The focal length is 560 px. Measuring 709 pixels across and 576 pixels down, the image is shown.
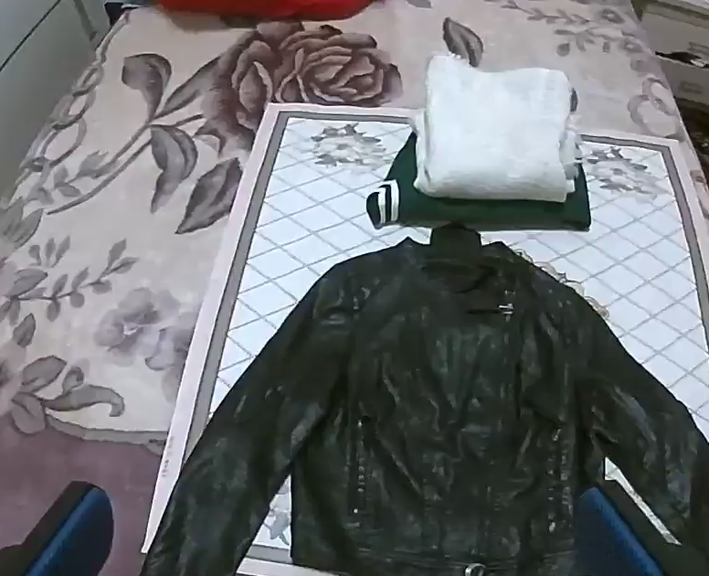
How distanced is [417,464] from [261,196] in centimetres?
56.6

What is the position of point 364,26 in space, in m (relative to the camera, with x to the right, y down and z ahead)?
(0.027, -0.670, 1.339)

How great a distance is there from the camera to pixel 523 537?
690 millimetres

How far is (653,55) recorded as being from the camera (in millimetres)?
1285

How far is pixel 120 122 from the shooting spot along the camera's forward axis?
3.912 ft

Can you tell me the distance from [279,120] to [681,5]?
1.433 m

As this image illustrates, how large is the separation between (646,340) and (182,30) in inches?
53.12

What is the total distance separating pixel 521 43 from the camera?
4.261 feet

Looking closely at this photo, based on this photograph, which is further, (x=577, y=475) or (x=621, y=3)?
(x=621, y=3)

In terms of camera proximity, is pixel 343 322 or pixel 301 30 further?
pixel 301 30

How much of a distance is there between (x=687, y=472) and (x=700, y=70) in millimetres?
1652

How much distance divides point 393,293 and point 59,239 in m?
0.673

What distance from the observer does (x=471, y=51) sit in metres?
1.279

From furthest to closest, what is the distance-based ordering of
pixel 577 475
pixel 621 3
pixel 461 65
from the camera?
pixel 621 3
pixel 461 65
pixel 577 475

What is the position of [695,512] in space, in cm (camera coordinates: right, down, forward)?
(51.0, 32.4, 67.7)

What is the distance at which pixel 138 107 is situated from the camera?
1.217 m

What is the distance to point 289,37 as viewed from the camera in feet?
4.327

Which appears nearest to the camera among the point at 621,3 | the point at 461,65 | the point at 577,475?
the point at 577,475

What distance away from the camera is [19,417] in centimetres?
82.1

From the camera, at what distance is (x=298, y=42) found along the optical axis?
1.304m

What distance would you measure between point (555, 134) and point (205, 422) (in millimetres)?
735

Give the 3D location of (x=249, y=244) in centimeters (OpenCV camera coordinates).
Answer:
(-18.3, -7.7, 97.7)
